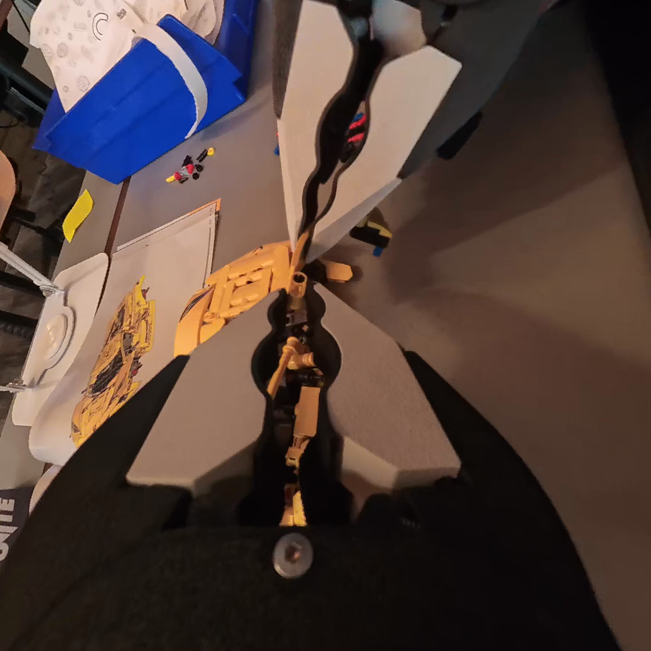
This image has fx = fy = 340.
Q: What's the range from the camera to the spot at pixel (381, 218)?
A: about 0.230 m
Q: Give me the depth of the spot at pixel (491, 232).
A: about 0.193 m
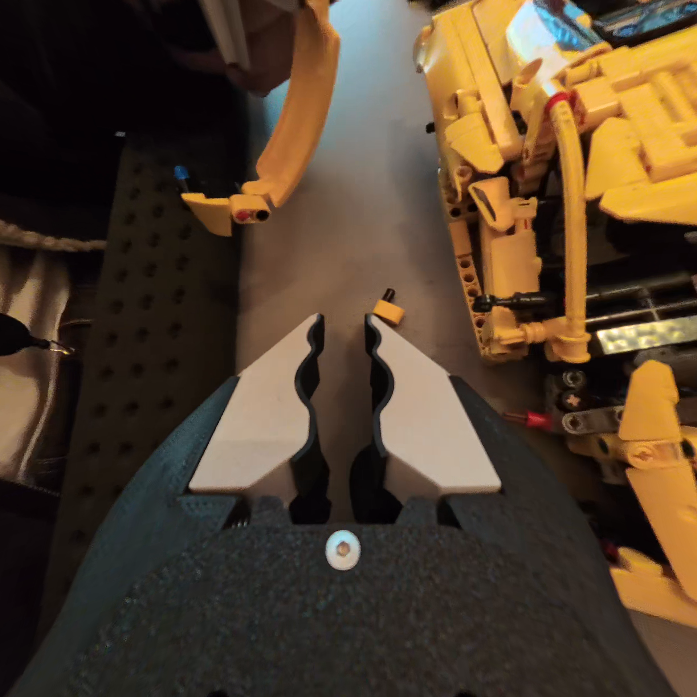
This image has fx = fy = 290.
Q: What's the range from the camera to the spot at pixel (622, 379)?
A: about 0.103 m
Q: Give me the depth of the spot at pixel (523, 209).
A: about 0.110 m
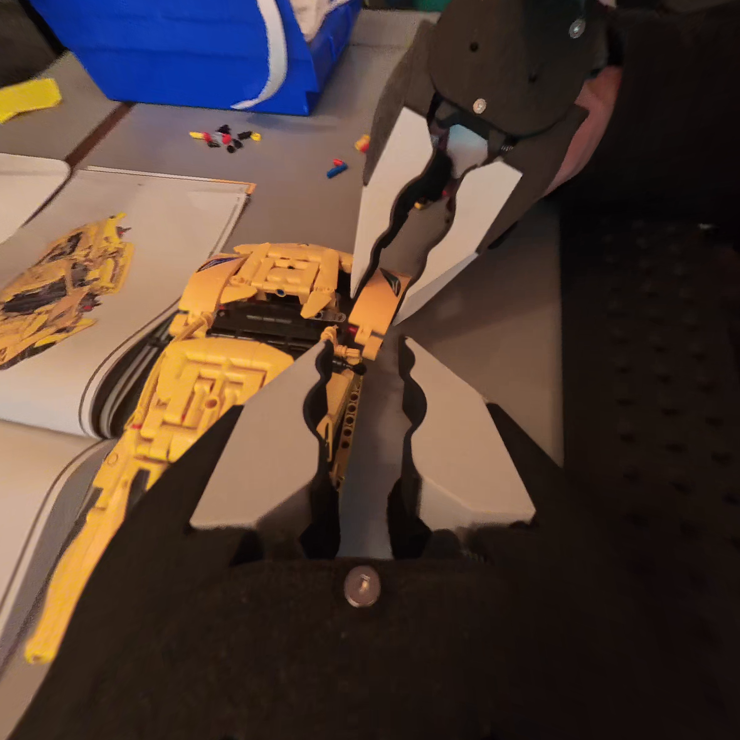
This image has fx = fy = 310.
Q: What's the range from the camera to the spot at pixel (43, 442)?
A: about 0.194 m
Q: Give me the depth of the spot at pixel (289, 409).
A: about 0.091 m
